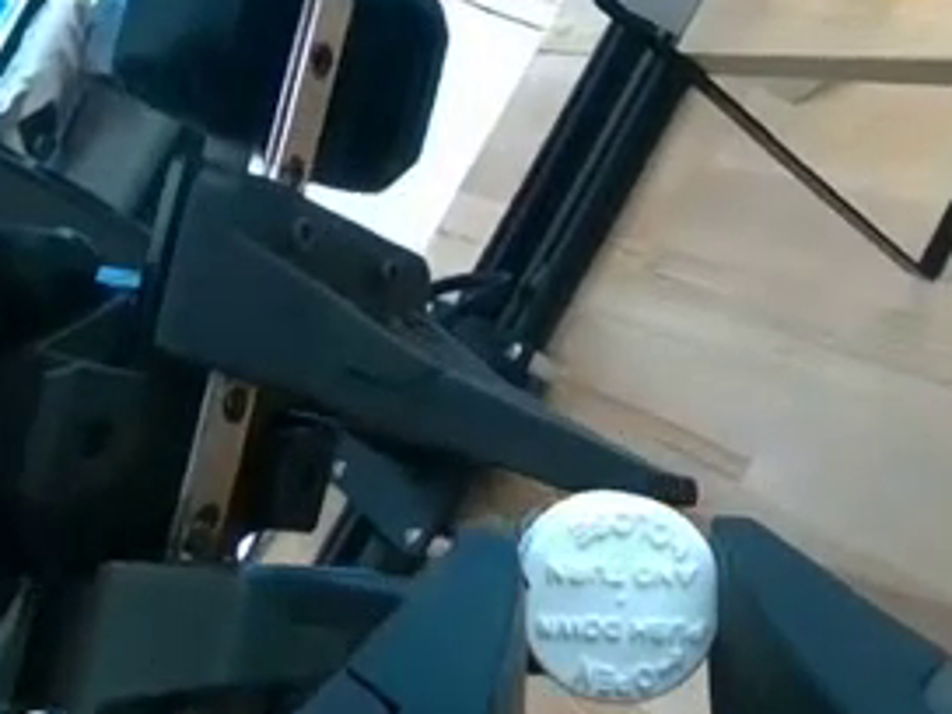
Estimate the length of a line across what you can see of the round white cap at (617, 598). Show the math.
Real size ≈ 1.7 cm
Opposite edges: (617, 495), (617, 698)
Apparent size = 698 − 495 = 203 px
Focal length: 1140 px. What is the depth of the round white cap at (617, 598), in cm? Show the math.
Depth = focal length × real size / apparent size = 1140 × 1.7 / 203 = 9.5 cm
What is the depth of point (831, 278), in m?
0.468
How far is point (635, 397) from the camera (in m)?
0.529
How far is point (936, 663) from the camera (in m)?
0.076
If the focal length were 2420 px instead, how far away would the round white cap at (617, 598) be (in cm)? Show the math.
Depth = focal length × real size / apparent size = 2420 × 1.7 / 203 = 20.3 cm
